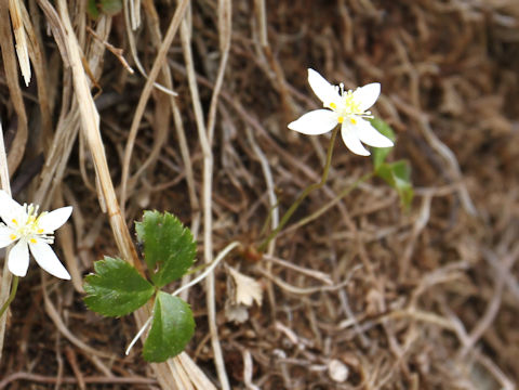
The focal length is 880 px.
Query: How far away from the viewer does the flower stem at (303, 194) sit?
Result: 14.1 centimetres
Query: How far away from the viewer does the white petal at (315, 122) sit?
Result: 13.1 centimetres
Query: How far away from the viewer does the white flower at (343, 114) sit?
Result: 13.2 centimetres
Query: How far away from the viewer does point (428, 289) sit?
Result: 18.2 centimetres
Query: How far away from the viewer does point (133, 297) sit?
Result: 13.1 centimetres
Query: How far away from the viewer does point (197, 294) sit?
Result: 14.9 centimetres
